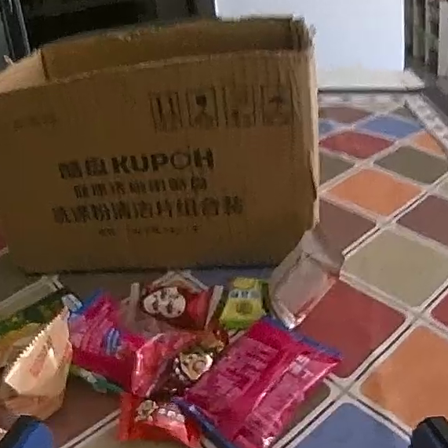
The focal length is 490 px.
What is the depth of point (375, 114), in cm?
56.7
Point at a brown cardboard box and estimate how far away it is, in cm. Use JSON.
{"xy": [152, 146], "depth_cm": 28.0}
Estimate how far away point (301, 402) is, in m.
0.239
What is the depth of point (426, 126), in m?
0.526
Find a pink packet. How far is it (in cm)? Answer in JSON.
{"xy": [248, 398], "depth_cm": 23.0}
